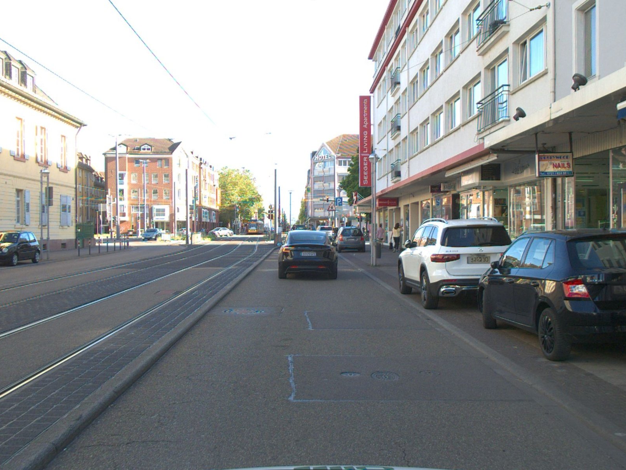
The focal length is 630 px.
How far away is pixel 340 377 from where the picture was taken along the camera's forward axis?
6.56 meters

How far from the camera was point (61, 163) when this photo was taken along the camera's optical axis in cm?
4356

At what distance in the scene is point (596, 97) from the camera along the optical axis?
10.3m

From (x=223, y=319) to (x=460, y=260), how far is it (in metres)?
4.41

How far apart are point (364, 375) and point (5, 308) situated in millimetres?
7754

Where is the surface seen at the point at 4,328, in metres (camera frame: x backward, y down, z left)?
(-9.06, 1.28, 4.43)

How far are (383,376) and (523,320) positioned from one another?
2721mm

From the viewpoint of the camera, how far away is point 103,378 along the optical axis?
20.0ft

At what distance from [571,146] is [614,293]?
269 inches

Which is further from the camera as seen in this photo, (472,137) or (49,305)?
(472,137)

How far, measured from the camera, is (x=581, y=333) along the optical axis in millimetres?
7002

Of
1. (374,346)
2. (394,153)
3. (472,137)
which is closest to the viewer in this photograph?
(374,346)

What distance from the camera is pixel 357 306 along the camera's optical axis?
12.5 m

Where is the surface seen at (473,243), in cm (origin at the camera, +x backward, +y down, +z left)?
(-1149, 15, -292)

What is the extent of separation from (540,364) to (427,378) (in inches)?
58.3

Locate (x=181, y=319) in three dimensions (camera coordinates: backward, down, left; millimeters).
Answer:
(-9947, 1262, 2071)

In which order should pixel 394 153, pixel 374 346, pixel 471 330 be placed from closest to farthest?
pixel 374 346, pixel 471 330, pixel 394 153

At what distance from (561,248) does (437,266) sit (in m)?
4.33

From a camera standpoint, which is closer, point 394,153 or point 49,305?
point 49,305

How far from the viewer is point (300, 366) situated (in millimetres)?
7044

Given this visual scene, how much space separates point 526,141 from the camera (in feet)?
50.1

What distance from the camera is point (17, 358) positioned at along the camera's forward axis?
7.04 metres

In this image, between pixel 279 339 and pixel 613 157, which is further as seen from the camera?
pixel 613 157
